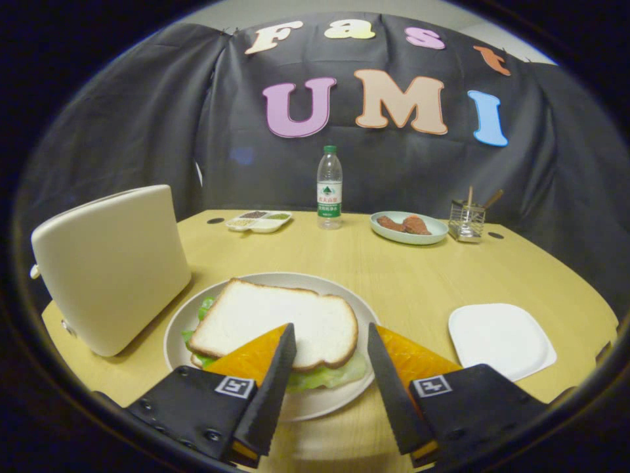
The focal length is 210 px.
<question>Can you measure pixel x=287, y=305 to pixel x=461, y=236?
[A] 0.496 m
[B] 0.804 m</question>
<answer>[A] 0.496 m</answer>
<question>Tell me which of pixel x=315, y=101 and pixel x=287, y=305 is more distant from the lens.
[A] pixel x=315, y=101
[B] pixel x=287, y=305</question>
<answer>[A] pixel x=315, y=101</answer>
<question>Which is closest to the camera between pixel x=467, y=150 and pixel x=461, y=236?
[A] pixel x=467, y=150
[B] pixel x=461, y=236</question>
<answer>[B] pixel x=461, y=236</answer>
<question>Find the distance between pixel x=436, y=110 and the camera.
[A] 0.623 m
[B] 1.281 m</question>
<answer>[A] 0.623 m</answer>
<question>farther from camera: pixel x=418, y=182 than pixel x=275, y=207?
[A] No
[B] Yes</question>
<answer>[A] No</answer>
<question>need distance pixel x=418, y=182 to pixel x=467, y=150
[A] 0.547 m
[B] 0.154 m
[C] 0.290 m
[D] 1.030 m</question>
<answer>[C] 0.290 m</answer>
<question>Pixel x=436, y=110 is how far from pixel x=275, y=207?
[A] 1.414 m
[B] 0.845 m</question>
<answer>[B] 0.845 m</answer>
